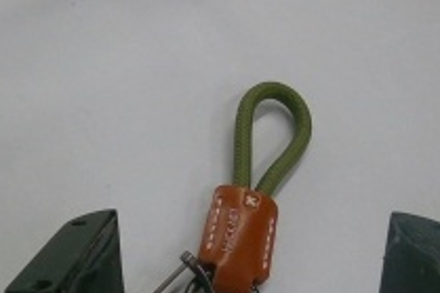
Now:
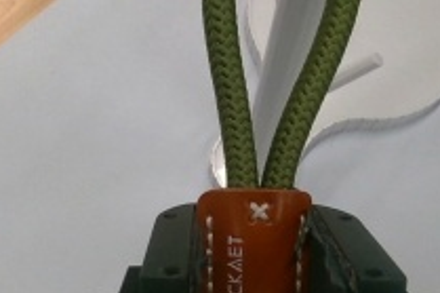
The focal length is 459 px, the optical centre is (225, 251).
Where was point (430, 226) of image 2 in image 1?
[356, 36]
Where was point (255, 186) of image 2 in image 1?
moved
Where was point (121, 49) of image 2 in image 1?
out of view
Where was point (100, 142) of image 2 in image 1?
out of view
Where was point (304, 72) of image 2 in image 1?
moved
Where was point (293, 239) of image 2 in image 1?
moved
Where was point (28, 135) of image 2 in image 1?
out of view
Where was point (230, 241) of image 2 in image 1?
moved
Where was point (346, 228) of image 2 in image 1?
on the gripper
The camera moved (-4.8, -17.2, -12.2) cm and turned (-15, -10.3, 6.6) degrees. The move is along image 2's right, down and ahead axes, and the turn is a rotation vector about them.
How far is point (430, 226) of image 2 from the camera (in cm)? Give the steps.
Match in image 1: (356, 36)
Lens distortion: small
With the camera's turn undone = (356, 36) rotated by (15, 10.3, -6.6) degrees = (447, -186)
Disparity in y = -186 − 226 = -412 px
Pixels from centre = -186 − 251 = -437 px
Depth = (focal length × move down − pixels from centre × move ahead) ÷ disparity = (459 × (-17.2) − (-437) × (-12.2)) ÷ (-412) = (-7894.8 − 5331.4) ÷ (-412) = -13226.2 ÷ (-412) = 32.1 cm
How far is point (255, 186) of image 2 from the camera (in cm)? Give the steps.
Match in image 1: it moved, so can't triangulate
Depth by eye ≈ 10.9 cm
